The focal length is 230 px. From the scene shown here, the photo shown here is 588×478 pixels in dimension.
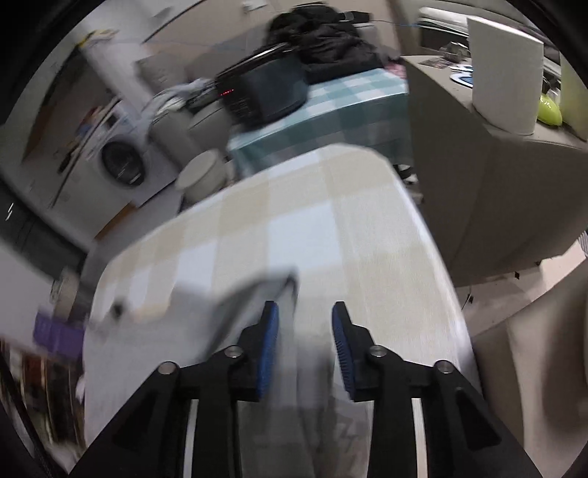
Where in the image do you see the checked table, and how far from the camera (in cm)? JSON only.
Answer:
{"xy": [315, 228], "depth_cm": 23.2}

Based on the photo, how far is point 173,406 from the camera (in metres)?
0.049

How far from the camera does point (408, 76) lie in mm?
350

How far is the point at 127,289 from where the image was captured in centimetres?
32.4

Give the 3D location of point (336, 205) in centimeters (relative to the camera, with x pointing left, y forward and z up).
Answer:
(-3.5, 23.7, 5.2)

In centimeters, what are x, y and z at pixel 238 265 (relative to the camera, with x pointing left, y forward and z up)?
(7.2, 24.5, -1.3)

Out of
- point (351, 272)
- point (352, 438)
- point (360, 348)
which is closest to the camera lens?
point (360, 348)

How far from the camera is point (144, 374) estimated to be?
0.212m

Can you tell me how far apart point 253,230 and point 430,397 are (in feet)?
0.796

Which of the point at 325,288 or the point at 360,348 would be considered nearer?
the point at 360,348

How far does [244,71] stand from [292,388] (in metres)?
0.703

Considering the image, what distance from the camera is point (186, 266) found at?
0.921 feet

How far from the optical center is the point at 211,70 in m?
1.210

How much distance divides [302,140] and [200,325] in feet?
1.888

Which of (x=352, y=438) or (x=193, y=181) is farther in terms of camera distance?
(x=193, y=181)

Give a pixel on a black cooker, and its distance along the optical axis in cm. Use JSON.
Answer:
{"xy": [265, 92], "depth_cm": 52.7}

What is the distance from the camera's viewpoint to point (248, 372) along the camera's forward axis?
68 mm

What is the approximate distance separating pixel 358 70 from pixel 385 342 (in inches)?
37.62

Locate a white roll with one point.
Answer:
(503, 74)

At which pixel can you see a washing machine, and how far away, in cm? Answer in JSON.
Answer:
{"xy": [121, 162], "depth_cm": 129.6}

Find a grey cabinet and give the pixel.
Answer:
[495,177]

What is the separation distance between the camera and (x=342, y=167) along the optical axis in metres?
0.263

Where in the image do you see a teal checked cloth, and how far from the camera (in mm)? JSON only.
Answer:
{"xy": [348, 107], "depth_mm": 532}
